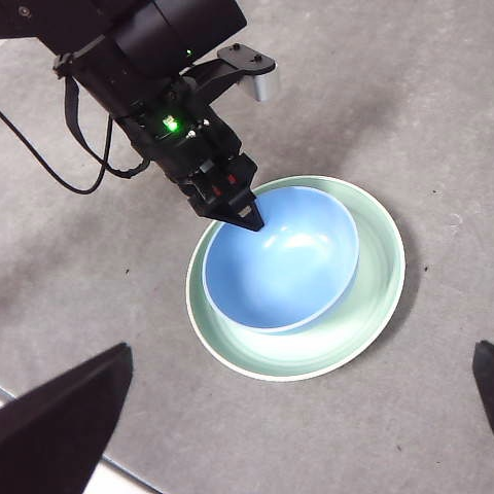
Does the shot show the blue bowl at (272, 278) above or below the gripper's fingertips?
Above.
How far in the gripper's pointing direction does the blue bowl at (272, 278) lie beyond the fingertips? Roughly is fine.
285 mm.
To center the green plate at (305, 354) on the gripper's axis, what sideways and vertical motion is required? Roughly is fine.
Right by 2 mm; down by 159 mm.
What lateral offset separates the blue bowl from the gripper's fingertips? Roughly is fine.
Left by 29 mm.
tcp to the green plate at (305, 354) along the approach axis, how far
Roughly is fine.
233 mm.
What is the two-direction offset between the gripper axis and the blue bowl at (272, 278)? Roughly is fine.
Left by 29 mm; down by 112 mm.
